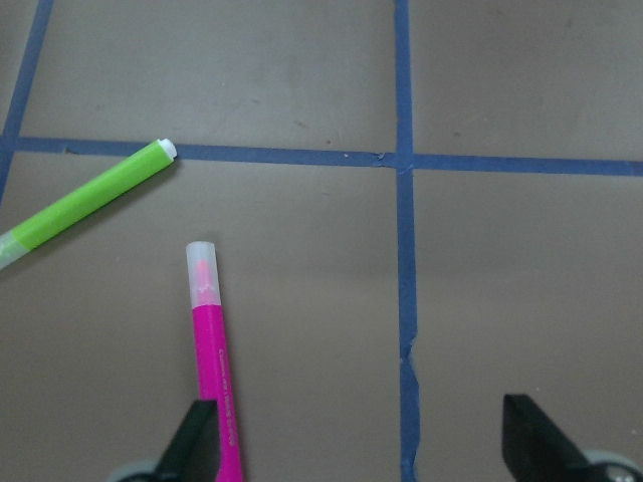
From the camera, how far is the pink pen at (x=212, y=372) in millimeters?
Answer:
234 millimetres
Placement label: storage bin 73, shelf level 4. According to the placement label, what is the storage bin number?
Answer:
The storage bin number is 73.
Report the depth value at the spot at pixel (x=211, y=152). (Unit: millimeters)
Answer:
282 millimetres
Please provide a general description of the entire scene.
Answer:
Two brightly coloured, marker-like objects, one green and one pink, lie on a plain greyish-brown surface. Strips of blue tape divide the surface into a grid. Dark gripper parts are visible along the bottom edge of the view.
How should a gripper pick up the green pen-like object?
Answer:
It should grip the barrel gently near the middle, with the jaws closing across its narrow width.
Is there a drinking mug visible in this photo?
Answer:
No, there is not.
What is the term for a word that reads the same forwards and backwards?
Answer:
Such a word is called a palindrome.
